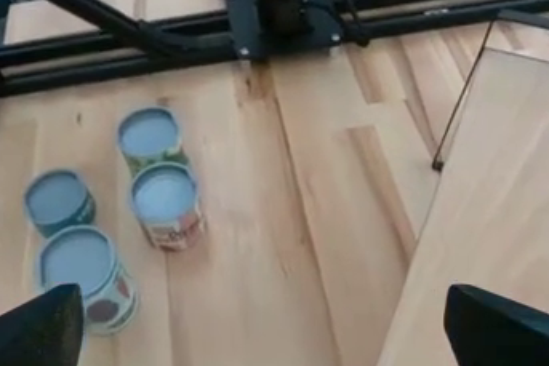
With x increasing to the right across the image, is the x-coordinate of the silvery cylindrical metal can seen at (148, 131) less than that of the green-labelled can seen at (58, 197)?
No
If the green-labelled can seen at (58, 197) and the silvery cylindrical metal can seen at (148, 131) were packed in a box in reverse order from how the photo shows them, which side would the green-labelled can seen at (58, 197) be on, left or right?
Right
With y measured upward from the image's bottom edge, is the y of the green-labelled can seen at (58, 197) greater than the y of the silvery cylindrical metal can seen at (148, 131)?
No
